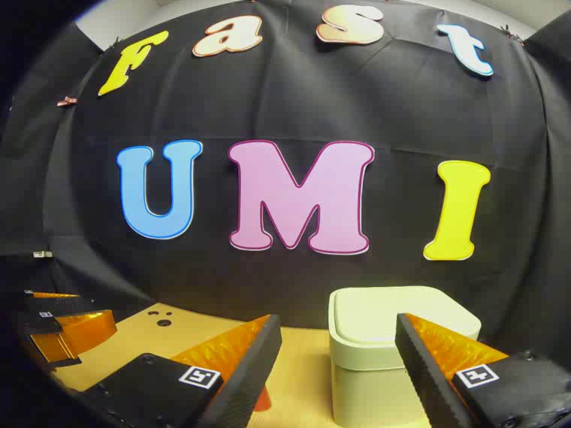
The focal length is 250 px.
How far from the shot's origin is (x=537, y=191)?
41.1 centimetres

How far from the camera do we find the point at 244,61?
536 millimetres

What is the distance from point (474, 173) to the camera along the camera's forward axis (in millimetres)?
456

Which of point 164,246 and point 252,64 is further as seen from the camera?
point 164,246

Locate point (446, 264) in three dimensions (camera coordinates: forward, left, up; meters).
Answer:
(0.520, -0.419, -0.156)

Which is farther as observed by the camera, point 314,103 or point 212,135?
point 212,135

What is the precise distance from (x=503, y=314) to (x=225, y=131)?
108.8 centimetres

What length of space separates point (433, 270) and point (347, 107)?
526 millimetres

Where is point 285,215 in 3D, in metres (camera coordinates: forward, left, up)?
(0.580, 0.000, -0.003)

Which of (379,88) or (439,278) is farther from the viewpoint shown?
(439,278)

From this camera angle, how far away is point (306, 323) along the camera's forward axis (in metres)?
0.67

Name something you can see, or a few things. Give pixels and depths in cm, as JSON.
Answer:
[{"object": "bin", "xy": [382, 358], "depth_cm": 19.5}]

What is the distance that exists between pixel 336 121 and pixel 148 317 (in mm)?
958

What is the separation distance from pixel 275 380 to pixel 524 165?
94.3 centimetres

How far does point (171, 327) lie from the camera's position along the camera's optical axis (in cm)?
67.4

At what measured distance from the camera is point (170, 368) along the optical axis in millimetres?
68

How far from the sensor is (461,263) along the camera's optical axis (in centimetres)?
50.9

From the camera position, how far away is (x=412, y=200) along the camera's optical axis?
1.679ft
